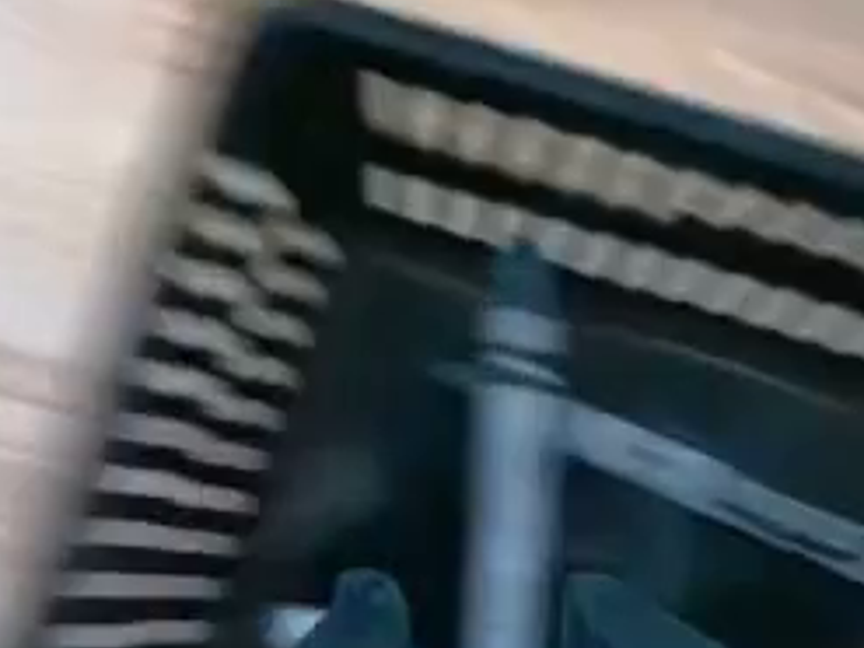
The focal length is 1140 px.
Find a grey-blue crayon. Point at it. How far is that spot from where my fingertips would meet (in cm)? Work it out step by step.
Where the fingertips would meet: pixel (503, 619), depth ≈ 10.9 cm
Grey-blue crayon: pixel (522, 327), depth ≈ 17.5 cm
Ahead = object depth − fingertip depth = 17.5 − 10.9 = 6.6 cm
Right of the fingertips ≈ 0.9 cm
Down from the fingertips ≈ -3.4 cm
Distance = √(ahead² + right² + down²) = √(6.6² + 0.9² + (-3.4)²) = 7.5 cm
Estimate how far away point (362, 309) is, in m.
0.186
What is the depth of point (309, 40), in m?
0.139
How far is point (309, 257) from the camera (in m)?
0.175
